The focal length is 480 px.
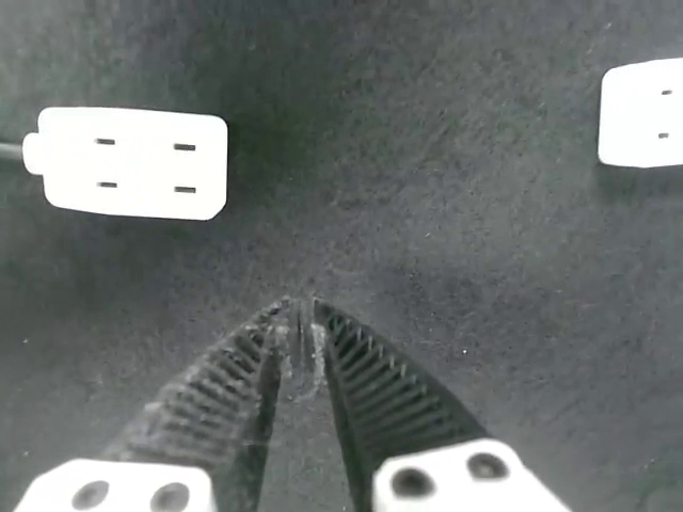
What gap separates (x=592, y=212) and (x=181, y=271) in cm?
14.0

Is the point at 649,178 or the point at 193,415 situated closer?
the point at 193,415

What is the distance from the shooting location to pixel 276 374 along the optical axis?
114mm

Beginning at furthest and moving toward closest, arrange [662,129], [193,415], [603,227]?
1. [603,227]
2. [662,129]
3. [193,415]

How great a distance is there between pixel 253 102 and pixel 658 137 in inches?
4.81

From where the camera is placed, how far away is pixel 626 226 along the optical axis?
0.543 ft

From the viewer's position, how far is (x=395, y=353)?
10.8 centimetres

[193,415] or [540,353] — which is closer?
[193,415]

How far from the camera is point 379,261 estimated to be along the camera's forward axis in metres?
0.165

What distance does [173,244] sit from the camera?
161 mm

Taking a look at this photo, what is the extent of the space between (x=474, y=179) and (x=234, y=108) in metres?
0.080

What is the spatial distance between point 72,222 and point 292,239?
0.234ft

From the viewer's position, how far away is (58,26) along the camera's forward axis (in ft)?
0.467

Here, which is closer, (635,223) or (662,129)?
(662,129)

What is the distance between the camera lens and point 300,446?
184 mm

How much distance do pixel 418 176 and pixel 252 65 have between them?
6.2 centimetres

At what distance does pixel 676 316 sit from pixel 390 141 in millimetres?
122

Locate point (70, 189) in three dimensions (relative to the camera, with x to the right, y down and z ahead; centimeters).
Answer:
(-7.4, -1.7, 13.6)

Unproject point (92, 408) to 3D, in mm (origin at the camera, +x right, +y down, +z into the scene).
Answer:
(-88, 58, 176)

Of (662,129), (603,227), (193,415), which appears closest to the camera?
(193,415)

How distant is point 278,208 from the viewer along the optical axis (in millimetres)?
159

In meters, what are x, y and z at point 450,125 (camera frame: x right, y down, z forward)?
(0.037, -0.039, 0.154)

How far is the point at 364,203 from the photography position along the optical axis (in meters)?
0.160
